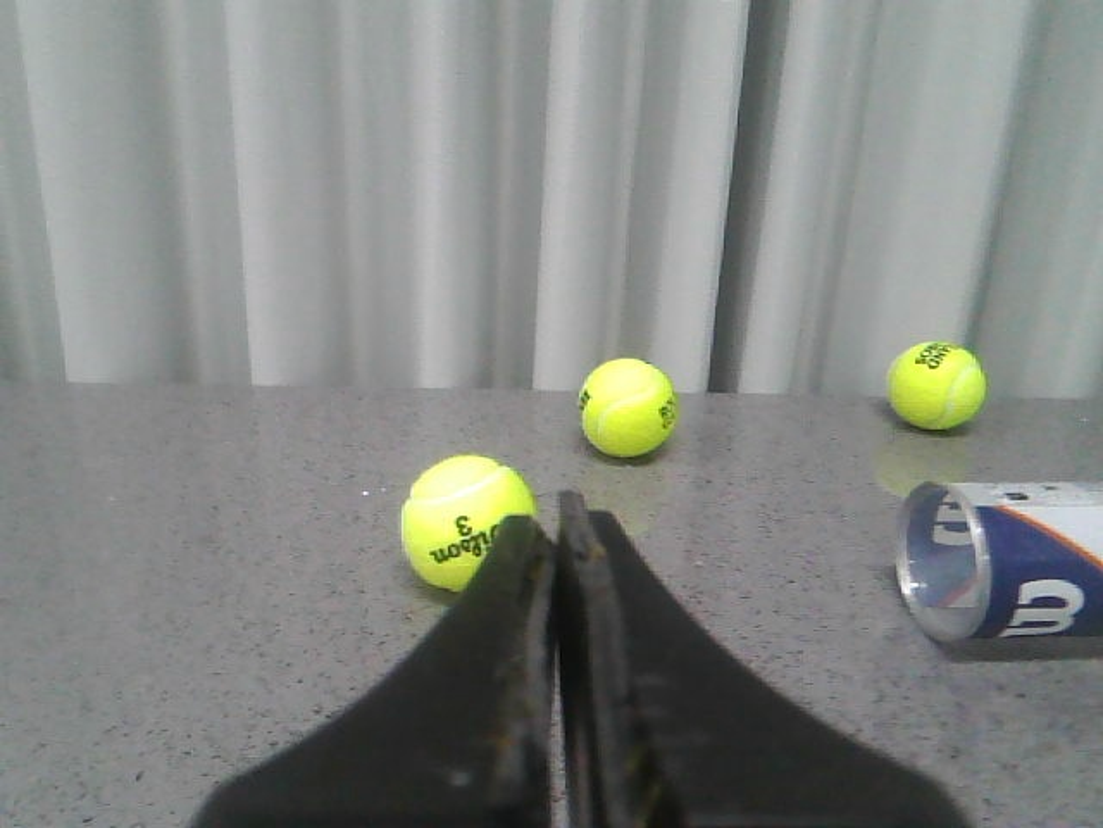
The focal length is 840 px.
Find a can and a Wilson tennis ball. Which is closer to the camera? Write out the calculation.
Can: pixel (997, 559), depth ≈ 37.6 cm
Wilson tennis ball: pixel (936, 380), depth ≈ 61.9 cm
Depths: 37.6 < 61.9
Closer to the camera: can
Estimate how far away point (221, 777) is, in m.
0.318
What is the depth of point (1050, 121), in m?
0.687
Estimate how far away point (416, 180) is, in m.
0.643
